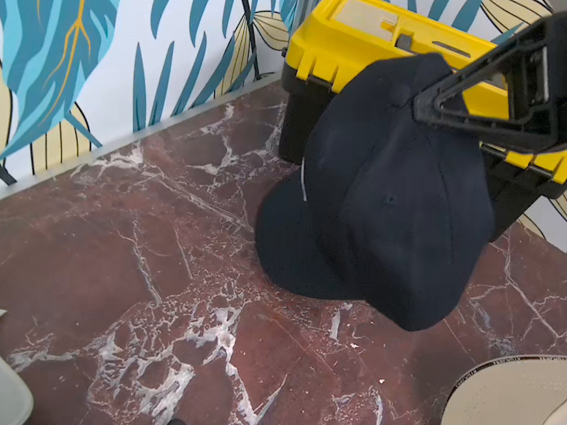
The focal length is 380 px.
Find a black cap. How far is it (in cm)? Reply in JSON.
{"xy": [376, 224], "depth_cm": 26.0}
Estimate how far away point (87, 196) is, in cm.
42.6
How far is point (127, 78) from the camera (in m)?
0.487
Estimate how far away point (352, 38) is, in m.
0.412
